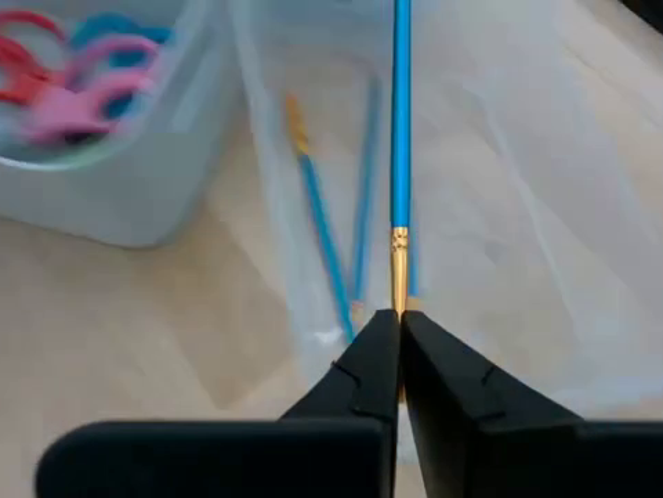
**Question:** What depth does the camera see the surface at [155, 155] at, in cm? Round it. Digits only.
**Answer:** 17

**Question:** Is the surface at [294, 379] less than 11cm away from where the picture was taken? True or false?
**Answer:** False.

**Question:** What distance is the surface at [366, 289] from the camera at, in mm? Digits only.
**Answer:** 205

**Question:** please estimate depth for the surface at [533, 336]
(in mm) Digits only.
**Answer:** 196

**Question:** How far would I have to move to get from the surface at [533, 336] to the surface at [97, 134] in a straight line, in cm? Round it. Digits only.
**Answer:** 22

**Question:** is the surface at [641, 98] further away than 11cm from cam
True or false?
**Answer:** True.

